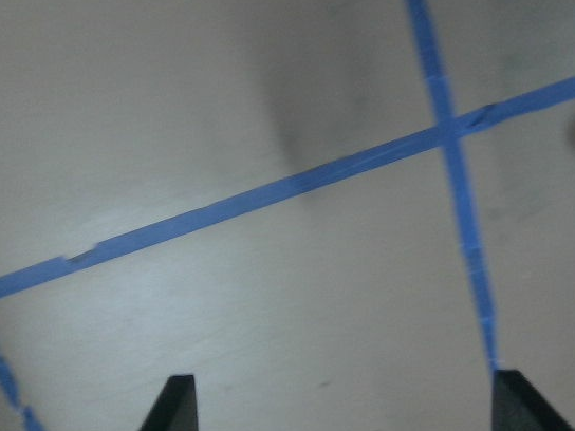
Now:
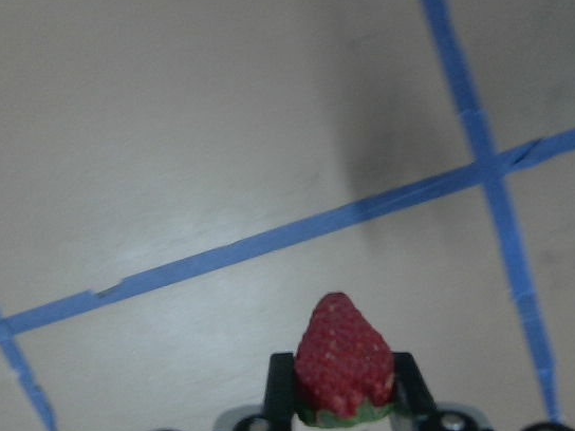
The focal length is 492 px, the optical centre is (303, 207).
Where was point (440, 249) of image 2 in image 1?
[403, 208]
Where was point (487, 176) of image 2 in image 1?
[446, 139]
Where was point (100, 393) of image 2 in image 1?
[70, 361]
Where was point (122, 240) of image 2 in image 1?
[95, 203]
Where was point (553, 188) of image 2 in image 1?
[501, 150]
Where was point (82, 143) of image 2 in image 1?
[54, 103]
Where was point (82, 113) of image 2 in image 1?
[54, 73]
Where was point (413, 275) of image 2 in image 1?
[379, 232]
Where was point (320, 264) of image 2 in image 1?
[293, 224]
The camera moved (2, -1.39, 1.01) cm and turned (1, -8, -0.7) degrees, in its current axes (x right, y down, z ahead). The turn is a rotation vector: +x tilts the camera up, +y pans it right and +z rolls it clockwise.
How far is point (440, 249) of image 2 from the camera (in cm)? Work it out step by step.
Match in image 1: (403, 208)
Lens distortion: small
With the camera's turn undone = (403, 208) rotated by (-1, 8, 0.7) degrees = (477, 219)
Shift in x = 477 - 440 = 37 px
Pixels from centre = 477 - 303 = 174 px
Depth = (focal length × move right - pixels from centre × move ahead) / shift = (492 × 2 - 174 × 1.01) / 37 = (984 - 175.74) / 37 = 808.26 / 37 = 21.8 cm
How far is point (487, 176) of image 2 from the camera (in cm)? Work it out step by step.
Match in image 1: (446, 139)
Lens distortion: small
With the camera's turn undone = (446, 139) rotated by (-1, 8, 0.7) degrees = (525, 147)
Shift in x = 525 - 487 = 38 px
Pixels from centre = 525 - 303 = 222 px
Depth = (focal length × move right - pixels from centre × move ahead) / shift = (492 × 2 - 222 × 1.01) / 38 = (984 - 224.22) / 38 = 759.78 / 38 = 20.0 cm
